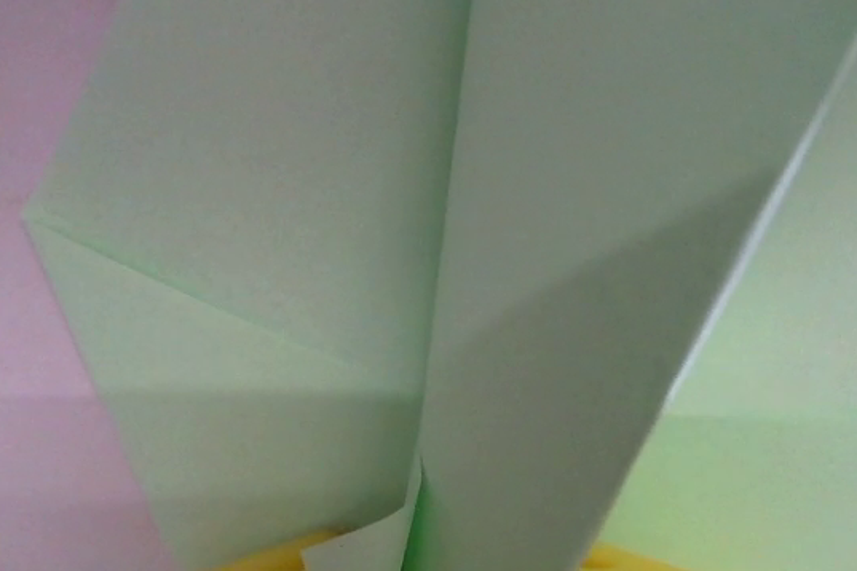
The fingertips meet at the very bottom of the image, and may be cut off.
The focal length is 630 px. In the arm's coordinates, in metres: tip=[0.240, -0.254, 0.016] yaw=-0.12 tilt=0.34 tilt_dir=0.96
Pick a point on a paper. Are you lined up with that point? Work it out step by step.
Paper: at (797, 433)
Spot straight below the gripper: (437, 561)
Error right in the image: about 0.057 m
Error up in the image: about 0.016 m
Image right, in the arm's axes = (cos(yaw), sin(yaw)) = (cos(-0.12), sin(-0.12)) = (0.993, -0.120)
Image up, in the arm's axes = (-sin(yaw), cos(yaw)) = (0.120, 0.993)
Move = error right * image right + error up * image up = 0.057 * (0.993, -0.120) + 0.016 * (0.120, 0.993) = (0.059, 0.009) m
Target = tip + move = (0.240, -0.254) + (0.059, 0.009) = (0.299, -0.245) m
Length of the move = sqrt(0.059^2 + 0.009^2) = 0.060 m
Lined up (within 0.02 m)? 0.060 >= 0.02, so no
